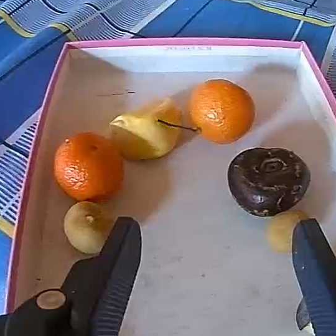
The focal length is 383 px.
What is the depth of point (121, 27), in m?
0.343
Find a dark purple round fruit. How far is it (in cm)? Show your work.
Pixel: (269, 181)
Edges: (228, 182), (310, 182)
Span in pixels = 310 − 228 = 82 px
True span ≈ 4.6 cm
Depth = focal length × true span ÷ span in pixels = 383 × 4.6 ÷ 82 = 21.5 cm
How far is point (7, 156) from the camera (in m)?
0.228
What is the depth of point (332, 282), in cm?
8.3
